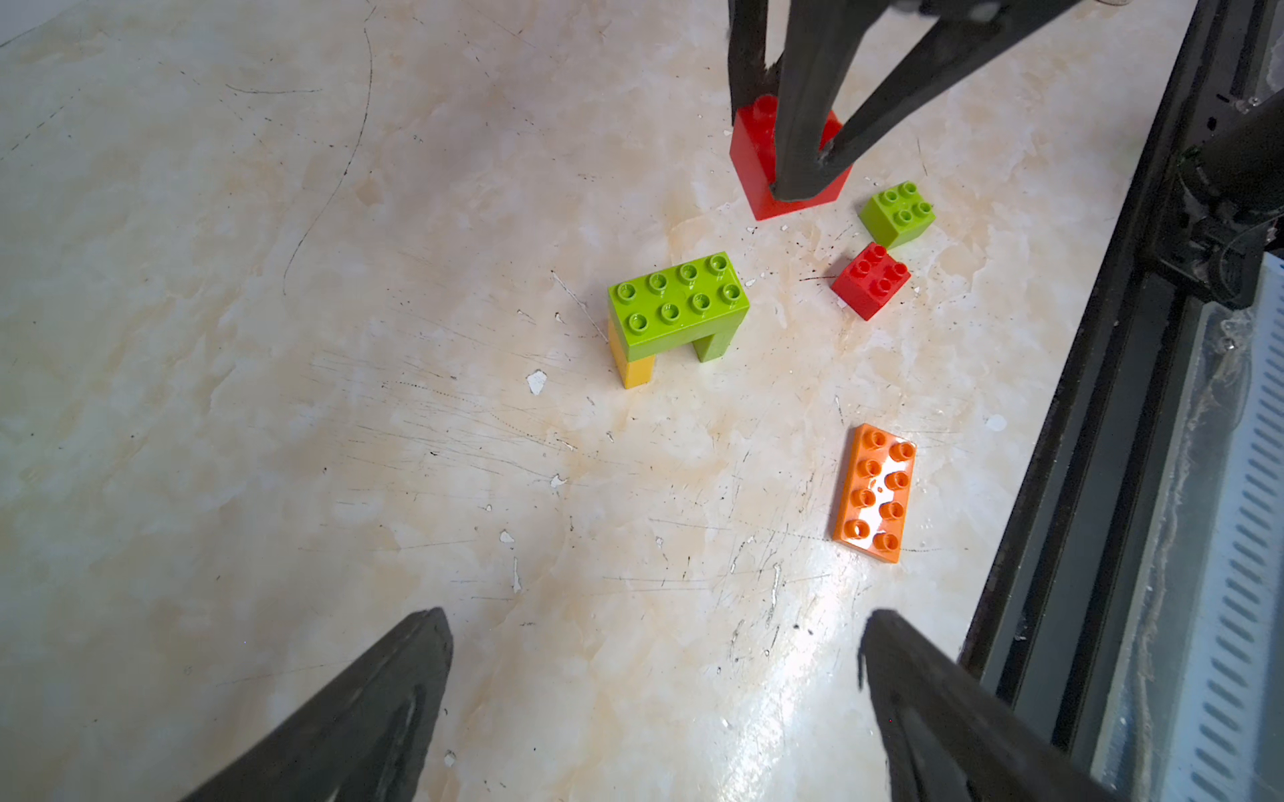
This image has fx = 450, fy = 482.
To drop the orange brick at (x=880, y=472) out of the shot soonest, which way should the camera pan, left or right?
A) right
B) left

B)

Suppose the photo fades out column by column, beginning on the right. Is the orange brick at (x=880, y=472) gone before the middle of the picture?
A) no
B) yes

B)

